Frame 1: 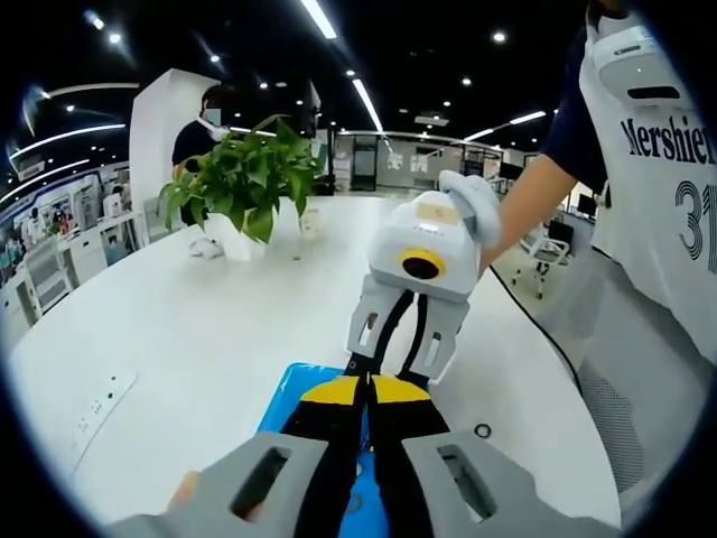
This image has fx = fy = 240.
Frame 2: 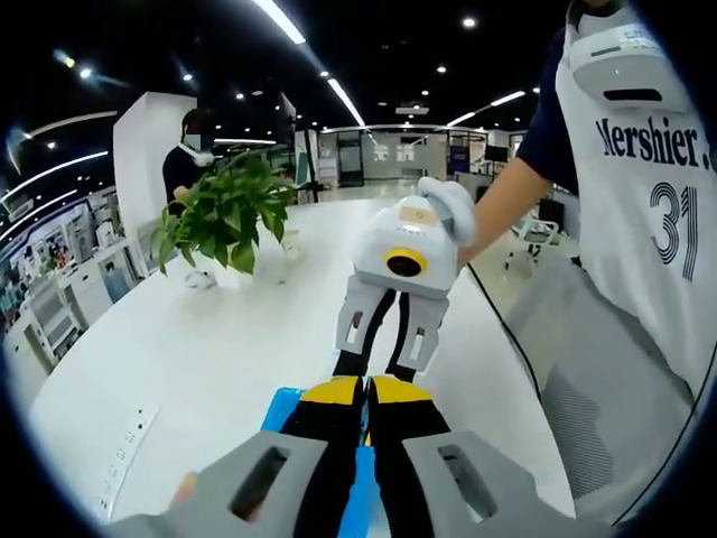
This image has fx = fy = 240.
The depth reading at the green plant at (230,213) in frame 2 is 42.1 centimetres.
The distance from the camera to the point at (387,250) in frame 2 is 15.6 centimetres.
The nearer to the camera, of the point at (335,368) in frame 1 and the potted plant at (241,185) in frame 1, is the point at (335,368) in frame 1.
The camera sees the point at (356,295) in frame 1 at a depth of 41.8 centimetres.
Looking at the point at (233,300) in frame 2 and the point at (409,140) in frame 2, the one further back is the point at (409,140) in frame 2.
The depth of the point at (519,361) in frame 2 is 29.8 centimetres.
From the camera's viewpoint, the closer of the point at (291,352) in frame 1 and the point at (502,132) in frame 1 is the point at (291,352) in frame 1.
